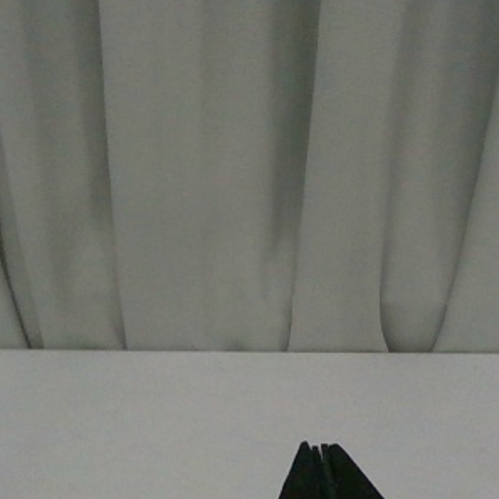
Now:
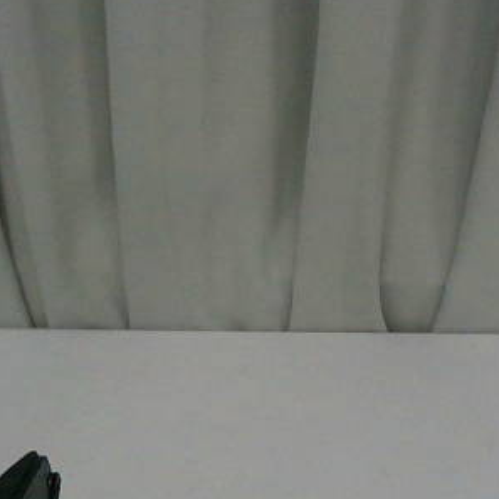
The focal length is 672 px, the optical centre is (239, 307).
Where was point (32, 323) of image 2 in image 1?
[28, 344]
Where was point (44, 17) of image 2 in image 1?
[38, 36]
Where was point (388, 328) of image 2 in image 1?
[389, 348]
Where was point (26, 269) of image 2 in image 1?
[20, 289]
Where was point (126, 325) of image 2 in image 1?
[123, 345]
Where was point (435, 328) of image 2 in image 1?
[437, 348]
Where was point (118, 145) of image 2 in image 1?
[113, 164]
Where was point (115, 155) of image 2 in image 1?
[110, 174]
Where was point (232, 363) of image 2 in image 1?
[231, 385]
